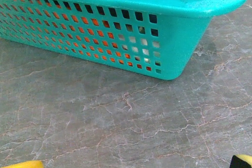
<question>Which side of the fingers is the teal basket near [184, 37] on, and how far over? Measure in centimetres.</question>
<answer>right: 3.5 cm</answer>
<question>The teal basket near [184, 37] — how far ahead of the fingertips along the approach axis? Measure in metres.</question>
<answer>0.076 m</answer>
